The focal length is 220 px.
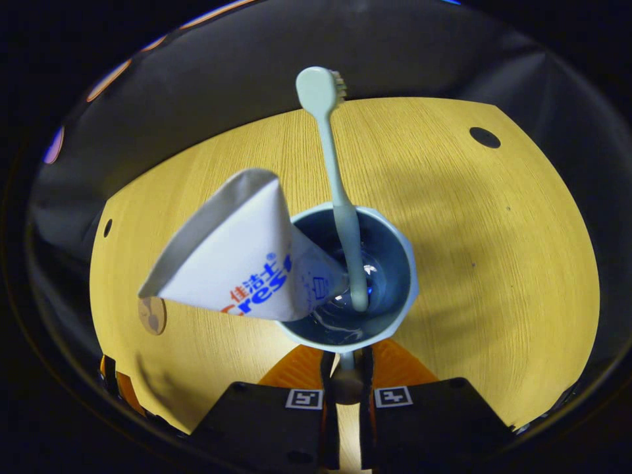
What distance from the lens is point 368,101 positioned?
11.75 inches

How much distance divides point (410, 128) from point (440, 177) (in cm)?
11.3

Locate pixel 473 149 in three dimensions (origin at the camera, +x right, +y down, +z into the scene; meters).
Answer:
(0.219, -0.147, 0.215)

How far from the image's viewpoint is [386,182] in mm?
221

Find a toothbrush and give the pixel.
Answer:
[335,178]

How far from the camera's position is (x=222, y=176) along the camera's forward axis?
0.913 feet

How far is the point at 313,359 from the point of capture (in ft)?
0.315

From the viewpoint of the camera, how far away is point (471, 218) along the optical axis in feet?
0.596

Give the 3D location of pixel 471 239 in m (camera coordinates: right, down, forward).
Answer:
(0.159, 0.001, 0.174)

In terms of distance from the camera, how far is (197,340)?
19.3 centimetres

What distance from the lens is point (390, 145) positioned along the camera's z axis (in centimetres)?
24.3

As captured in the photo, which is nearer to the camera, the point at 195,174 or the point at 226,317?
the point at 226,317

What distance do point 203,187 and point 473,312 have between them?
1.257 ft

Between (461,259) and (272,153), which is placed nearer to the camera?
(461,259)

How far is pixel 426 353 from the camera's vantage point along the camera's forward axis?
145mm

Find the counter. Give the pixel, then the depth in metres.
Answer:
(483,250), 0.167 metres

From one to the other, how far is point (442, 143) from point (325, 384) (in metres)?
0.323

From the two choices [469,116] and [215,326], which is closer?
[215,326]

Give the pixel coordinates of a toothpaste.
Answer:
(233, 257)

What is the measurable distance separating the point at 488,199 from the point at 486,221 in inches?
1.42
